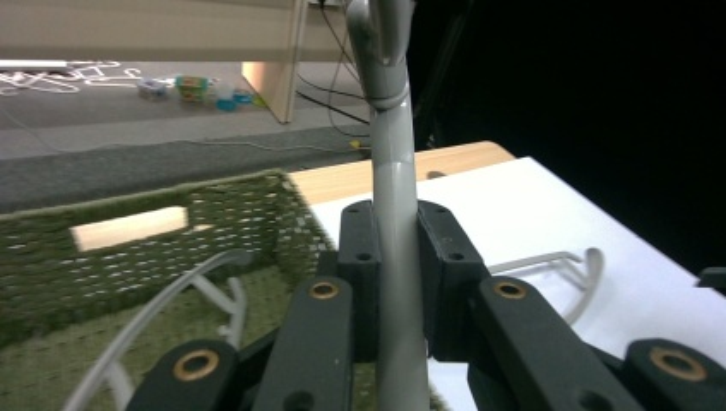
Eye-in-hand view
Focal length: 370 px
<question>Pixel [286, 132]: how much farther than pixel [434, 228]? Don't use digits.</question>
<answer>One hundred seventy-five centimetres</answer>
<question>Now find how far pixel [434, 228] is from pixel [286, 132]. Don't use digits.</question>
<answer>One hundred eighty-three centimetres</answer>
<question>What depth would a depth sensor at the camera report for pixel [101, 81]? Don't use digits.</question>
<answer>One hundred seventy-eight centimetres</answer>
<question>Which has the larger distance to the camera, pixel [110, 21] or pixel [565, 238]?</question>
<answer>Pixel [110, 21]</answer>
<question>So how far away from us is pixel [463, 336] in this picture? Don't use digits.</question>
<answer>Eight centimetres</answer>
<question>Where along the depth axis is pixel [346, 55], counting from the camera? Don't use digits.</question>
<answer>One hundred sixty-four centimetres</answer>
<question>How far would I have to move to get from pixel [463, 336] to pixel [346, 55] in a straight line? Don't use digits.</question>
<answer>One hundred seventy-one centimetres</answer>
